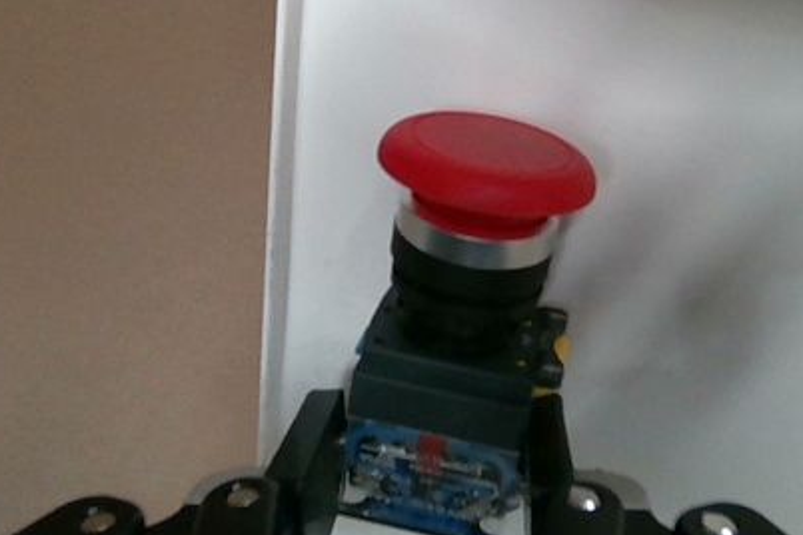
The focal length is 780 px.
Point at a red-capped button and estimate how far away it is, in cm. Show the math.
Position in the image: (486, 176)
Edge pixels: (379, 155), (590, 197)
Size in pixels = √((590 - 379)² + (197 - 155)²) = 215 px
Physical size ≈ 3.8 cm
Distance = focal length × physical size / size in pixels = 780 × 3.8 / 215 = 13.8 cm
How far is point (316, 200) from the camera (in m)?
0.166
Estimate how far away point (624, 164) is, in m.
0.154
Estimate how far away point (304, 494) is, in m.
0.125
